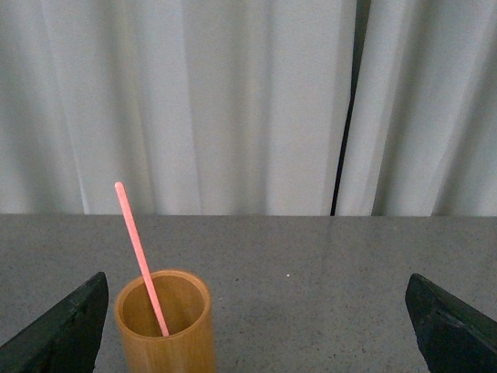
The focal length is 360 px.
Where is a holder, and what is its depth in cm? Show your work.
Pixel: (166, 361)
Edges: (123, 346), (212, 340)
Apparent size = √((212 − 123)² + (346 − 340)²) = 89 px
Real size ≈ 6.8 cm
Depth = focal length × real size ÷ apparent size = 360 × 6.8 ÷ 89 = 27.5 cm
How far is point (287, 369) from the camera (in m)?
0.377
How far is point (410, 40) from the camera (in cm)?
50.9
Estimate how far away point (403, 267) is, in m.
0.517
